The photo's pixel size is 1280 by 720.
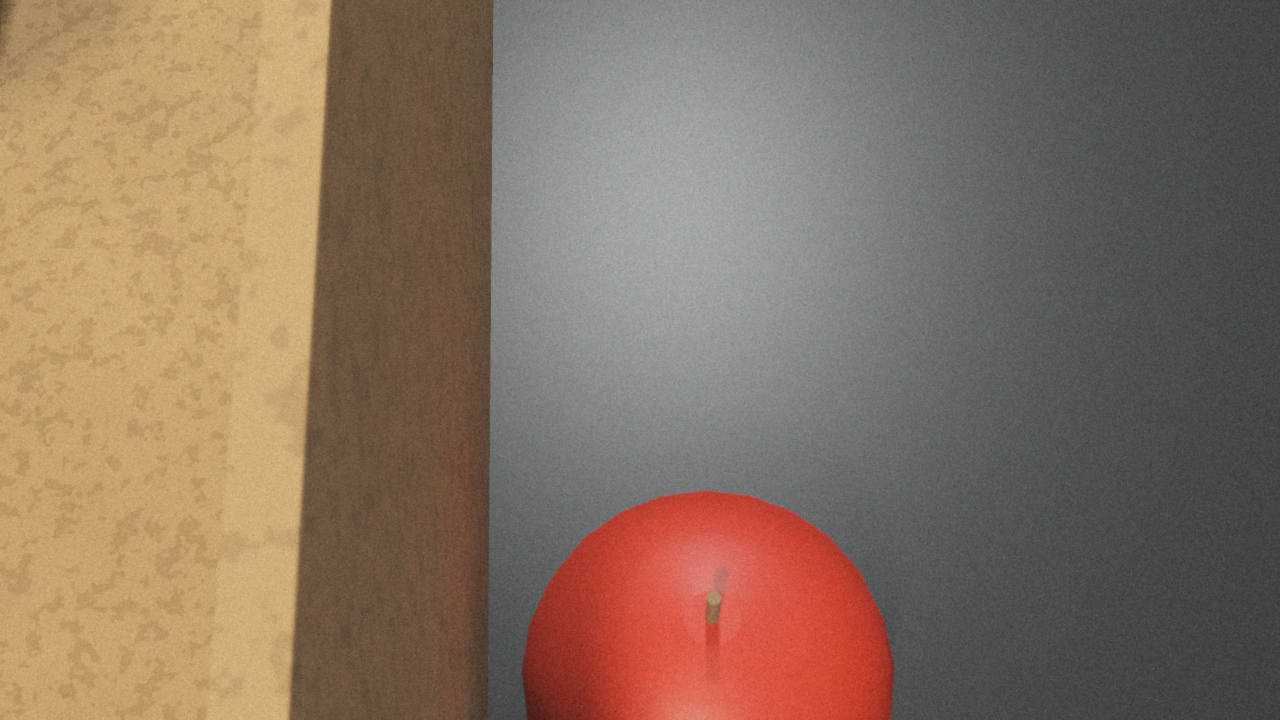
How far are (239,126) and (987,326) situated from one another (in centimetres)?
18.9

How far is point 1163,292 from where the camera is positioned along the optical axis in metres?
0.438

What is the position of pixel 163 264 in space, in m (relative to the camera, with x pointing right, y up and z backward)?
(-0.114, 0.023, -0.440)

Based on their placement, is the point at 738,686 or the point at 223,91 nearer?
the point at 738,686

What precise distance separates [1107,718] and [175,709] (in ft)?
0.645

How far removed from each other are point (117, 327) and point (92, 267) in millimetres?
18

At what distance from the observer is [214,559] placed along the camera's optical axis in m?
0.405

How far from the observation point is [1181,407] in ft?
1.392

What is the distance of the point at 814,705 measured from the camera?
330mm

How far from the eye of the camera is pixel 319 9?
0.203 metres

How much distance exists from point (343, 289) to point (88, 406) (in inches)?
9.30

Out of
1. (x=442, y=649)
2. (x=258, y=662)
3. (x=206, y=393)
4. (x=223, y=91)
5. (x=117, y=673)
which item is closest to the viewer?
(x=258, y=662)

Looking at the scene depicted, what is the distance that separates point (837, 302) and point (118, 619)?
17.8 cm

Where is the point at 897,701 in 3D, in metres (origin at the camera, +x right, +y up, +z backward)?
(0.055, -0.072, -0.392)

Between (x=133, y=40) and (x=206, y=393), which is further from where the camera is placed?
(x=133, y=40)

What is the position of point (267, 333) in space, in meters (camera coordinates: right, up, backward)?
(-0.037, 0.003, -0.184)

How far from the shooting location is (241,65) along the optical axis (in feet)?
1.534

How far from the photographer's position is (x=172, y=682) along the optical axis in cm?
39.2

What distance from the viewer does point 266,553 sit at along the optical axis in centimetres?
17.3

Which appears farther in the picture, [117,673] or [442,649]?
[117,673]

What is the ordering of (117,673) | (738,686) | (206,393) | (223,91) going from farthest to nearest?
(223,91) > (206,393) > (117,673) > (738,686)

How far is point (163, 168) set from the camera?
0.453m

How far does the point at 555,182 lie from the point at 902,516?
11.9 cm
